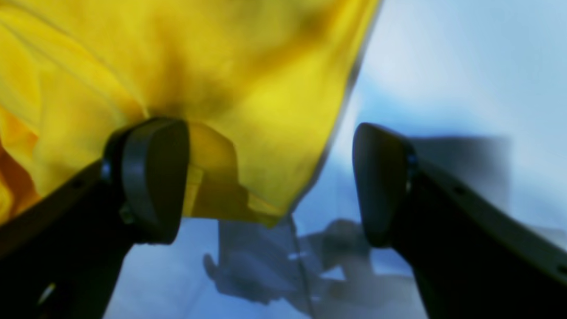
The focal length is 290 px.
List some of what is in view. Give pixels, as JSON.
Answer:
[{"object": "t-shirt", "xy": [224, 83]}]

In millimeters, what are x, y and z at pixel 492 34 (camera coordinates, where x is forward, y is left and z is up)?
(94, -65, 39)

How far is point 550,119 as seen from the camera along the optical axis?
3.66 inches

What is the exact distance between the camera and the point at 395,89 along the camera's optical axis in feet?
0.348

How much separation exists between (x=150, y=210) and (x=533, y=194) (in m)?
0.120

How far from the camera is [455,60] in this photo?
0.098 meters

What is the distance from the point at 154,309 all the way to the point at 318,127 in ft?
0.518

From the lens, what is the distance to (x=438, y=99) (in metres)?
0.102

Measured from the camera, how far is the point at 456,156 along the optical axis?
0.104 metres

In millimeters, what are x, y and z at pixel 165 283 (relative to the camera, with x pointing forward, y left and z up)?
(164, 71, -73)

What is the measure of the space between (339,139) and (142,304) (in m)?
0.165

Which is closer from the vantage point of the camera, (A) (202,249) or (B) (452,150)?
(B) (452,150)

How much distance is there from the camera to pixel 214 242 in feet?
0.482

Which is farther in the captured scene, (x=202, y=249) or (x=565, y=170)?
(x=202, y=249)

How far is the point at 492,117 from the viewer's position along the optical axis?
98 millimetres

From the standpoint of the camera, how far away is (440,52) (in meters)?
0.099

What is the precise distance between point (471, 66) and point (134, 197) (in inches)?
4.35
